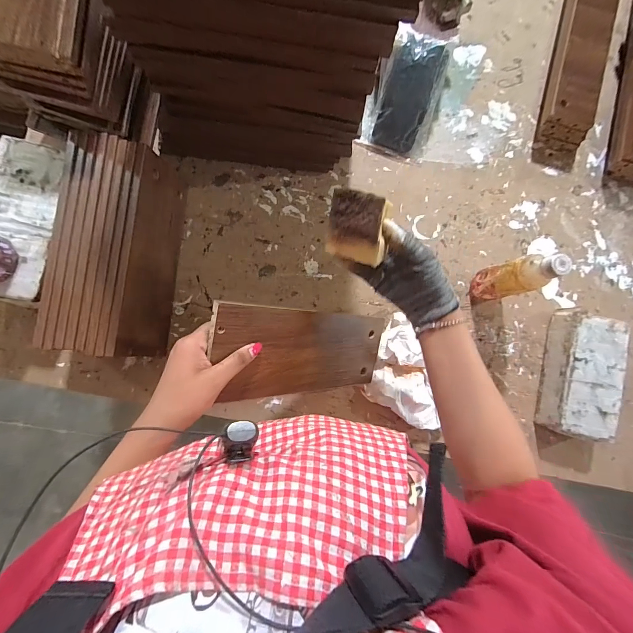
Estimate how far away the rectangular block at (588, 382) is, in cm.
55.0
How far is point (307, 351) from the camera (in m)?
0.429
